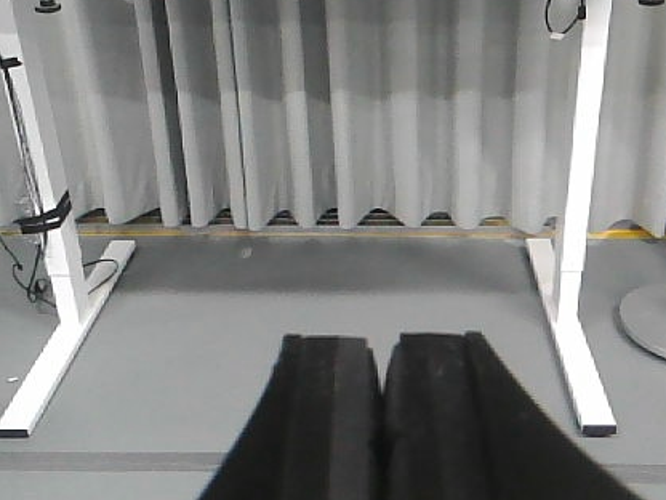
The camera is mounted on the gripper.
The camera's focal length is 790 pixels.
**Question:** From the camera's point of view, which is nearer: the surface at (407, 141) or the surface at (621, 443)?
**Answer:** The surface at (621, 443).

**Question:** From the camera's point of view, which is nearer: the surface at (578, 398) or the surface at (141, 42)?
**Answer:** The surface at (578, 398).

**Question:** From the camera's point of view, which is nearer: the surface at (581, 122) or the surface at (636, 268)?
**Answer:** The surface at (581, 122).

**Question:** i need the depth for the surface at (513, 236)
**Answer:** 2.05 m.

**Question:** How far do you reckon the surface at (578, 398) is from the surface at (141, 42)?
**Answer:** 1.25 m.

